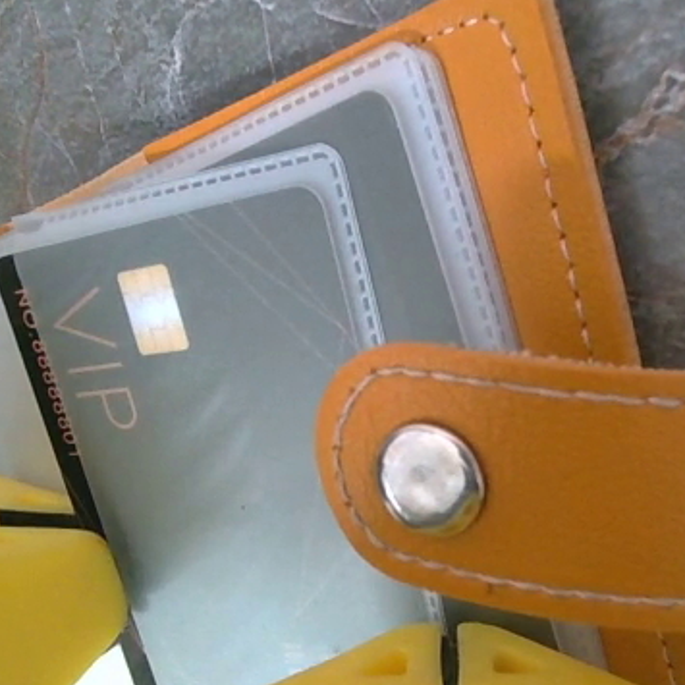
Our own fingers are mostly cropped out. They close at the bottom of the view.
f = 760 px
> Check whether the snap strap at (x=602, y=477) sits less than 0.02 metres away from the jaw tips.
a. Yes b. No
b. No
